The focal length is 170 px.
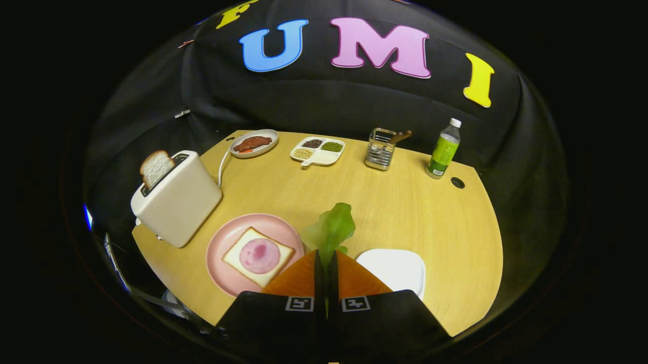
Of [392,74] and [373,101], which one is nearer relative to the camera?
[392,74]

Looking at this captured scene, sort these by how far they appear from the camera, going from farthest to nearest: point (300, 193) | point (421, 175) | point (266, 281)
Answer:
1. point (421, 175)
2. point (300, 193)
3. point (266, 281)

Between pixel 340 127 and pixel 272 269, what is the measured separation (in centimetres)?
60.2

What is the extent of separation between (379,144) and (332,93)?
320 millimetres

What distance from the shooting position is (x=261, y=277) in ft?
0.71

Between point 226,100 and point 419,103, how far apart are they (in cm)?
88.8

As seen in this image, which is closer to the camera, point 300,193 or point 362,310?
point 362,310

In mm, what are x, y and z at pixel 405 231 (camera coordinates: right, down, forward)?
(157, 99, 303)

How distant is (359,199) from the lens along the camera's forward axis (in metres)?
0.37

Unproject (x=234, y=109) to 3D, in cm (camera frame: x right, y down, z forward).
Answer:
(-48.6, -46.9, 65.8)

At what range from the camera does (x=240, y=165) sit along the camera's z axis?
498 mm

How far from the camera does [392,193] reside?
38.2 centimetres

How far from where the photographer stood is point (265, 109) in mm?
632

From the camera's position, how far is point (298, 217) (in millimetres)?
337

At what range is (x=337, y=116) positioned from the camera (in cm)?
58.9

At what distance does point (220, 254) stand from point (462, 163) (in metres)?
0.94

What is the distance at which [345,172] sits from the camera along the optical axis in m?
0.45

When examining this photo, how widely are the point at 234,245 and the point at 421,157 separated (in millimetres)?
607

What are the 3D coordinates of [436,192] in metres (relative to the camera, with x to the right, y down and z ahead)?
(0.287, 0.012, 0.377)

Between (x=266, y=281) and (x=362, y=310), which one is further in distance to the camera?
(x=266, y=281)

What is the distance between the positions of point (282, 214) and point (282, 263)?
0.13m

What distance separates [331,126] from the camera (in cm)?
62.9

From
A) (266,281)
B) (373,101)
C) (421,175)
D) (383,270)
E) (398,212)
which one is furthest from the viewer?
(373,101)
